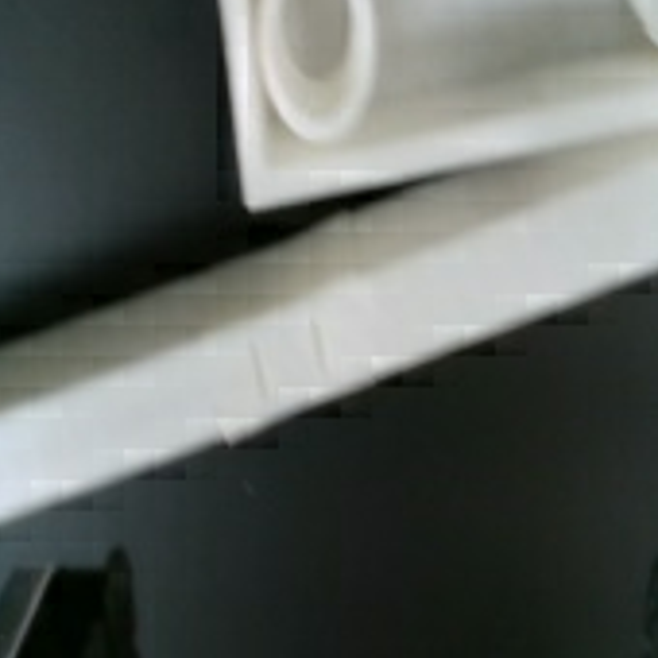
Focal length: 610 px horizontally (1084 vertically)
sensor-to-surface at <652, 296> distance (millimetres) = 230
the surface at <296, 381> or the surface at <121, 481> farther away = surface at <121, 481>
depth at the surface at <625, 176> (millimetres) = 186
